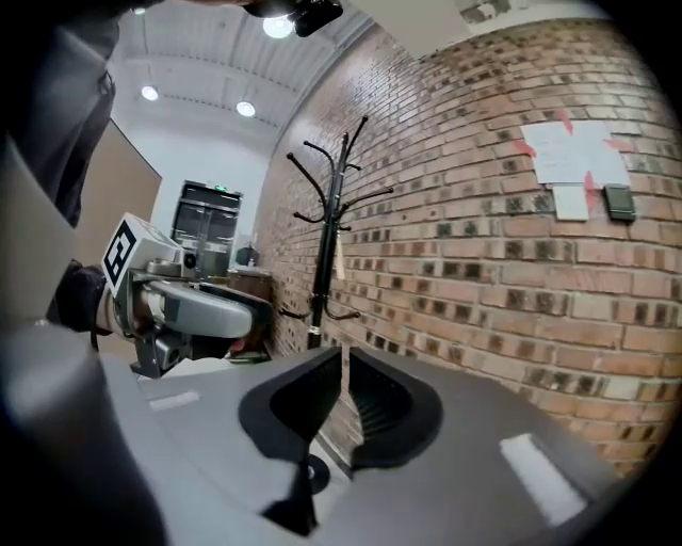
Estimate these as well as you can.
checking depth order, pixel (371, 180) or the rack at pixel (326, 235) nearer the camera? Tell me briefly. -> the rack at pixel (326, 235)
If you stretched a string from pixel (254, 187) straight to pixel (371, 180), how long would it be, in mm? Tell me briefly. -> 4923 mm
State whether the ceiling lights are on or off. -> Switched on
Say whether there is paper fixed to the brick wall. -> Yes, there is paper fixed to the brick wall.
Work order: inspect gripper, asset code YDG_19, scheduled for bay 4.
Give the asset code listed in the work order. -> The asset code listed is YDG_19.
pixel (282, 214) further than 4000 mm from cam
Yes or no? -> no
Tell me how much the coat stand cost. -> I can't tell what the coat stand cost from the photo.
